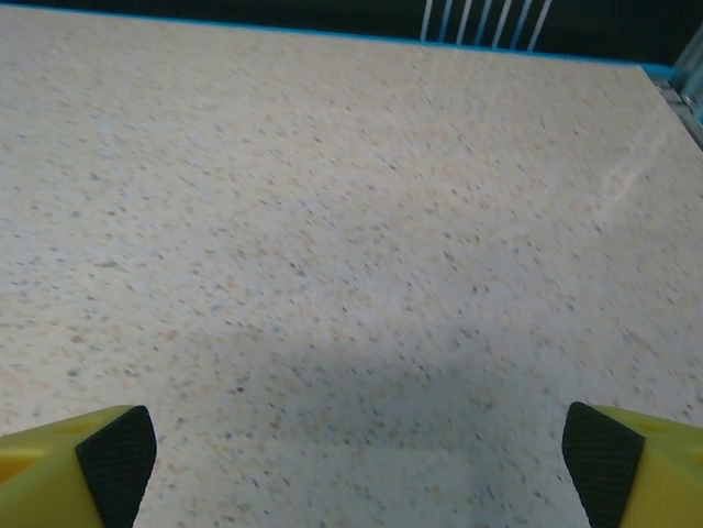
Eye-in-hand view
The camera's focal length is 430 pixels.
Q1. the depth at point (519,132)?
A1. 32.8 cm

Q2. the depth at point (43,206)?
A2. 24.7 cm

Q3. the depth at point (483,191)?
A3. 28.3 cm

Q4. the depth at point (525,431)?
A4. 18.9 cm

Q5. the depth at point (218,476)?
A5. 16.9 cm

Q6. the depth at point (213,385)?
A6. 19.1 cm

